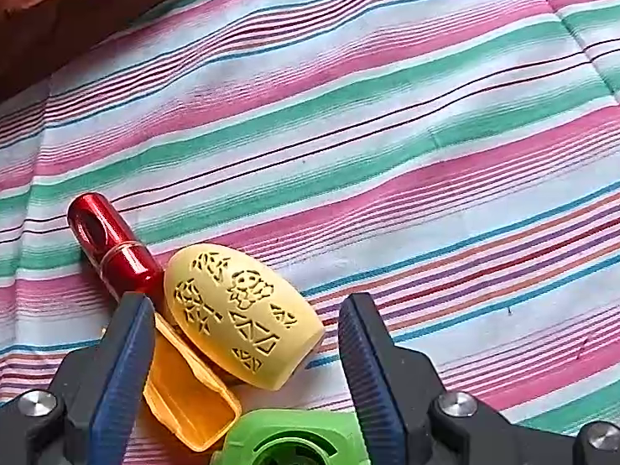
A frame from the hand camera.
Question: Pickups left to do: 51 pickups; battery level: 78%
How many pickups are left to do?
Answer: 51 pickups

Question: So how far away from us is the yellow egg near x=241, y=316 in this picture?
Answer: That's 18.9 centimeters.

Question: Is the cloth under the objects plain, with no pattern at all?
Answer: No, the cloth is covered in coloured stripes.

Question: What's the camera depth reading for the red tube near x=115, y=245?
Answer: Roughly 23.1 centimeters from the viewpoint.

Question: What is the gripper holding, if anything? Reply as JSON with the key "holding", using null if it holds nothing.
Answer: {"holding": null}

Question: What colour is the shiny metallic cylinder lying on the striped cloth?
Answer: Shiny red

